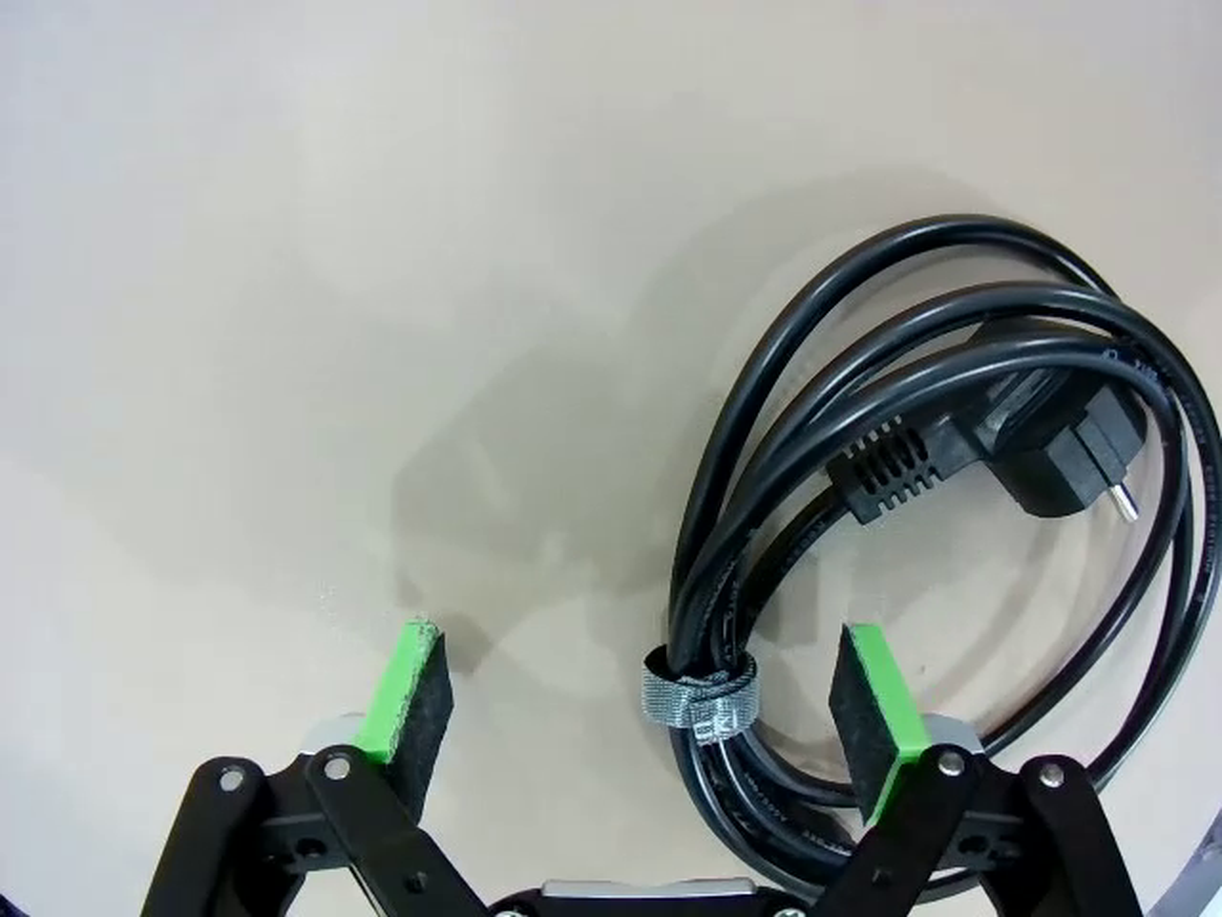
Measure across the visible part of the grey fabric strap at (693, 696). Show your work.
True size ≈ 2.5 cm
Edges: (642, 693), (758, 701)
Size in pixels = √((758 − 642)² + (701 − 693)²) = 116 px
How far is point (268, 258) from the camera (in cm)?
12.5
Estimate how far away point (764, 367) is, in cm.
12.6
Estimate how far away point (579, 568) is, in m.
0.15
